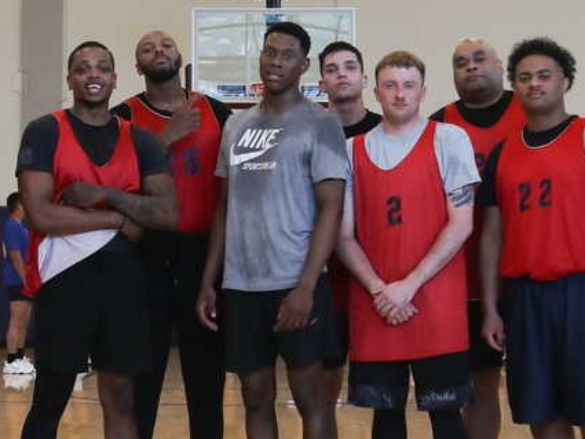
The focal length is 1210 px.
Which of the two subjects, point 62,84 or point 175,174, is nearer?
point 175,174

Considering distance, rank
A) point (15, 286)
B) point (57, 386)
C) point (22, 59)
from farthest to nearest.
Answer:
point (22, 59)
point (15, 286)
point (57, 386)

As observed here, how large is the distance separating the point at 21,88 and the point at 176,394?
6276mm

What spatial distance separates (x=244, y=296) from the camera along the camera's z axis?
13.8 feet

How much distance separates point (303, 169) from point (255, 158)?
0.57ft

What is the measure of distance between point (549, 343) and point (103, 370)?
153 cm

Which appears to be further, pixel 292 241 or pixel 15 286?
pixel 15 286

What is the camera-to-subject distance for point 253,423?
4.19 m

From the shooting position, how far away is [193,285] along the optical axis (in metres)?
4.57

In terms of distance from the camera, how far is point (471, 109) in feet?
16.0

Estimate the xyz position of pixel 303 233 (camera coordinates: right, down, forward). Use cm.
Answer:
(4, 5, 419)

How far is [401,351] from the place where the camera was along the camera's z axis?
13.6ft

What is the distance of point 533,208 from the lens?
422 cm

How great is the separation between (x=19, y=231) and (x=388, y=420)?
807cm

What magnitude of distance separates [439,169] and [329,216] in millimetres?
438

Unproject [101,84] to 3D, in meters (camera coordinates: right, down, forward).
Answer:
(-0.67, -0.47, 4.22)

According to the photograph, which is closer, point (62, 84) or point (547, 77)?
point (547, 77)

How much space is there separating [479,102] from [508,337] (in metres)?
1.03

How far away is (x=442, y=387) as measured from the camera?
4124mm

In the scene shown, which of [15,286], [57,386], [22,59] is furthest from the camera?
[22,59]

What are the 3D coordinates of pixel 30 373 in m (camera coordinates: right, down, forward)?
(-2.58, 1.52, 11.72)

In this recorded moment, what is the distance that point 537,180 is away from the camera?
423cm

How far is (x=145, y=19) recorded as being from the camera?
1529 centimetres
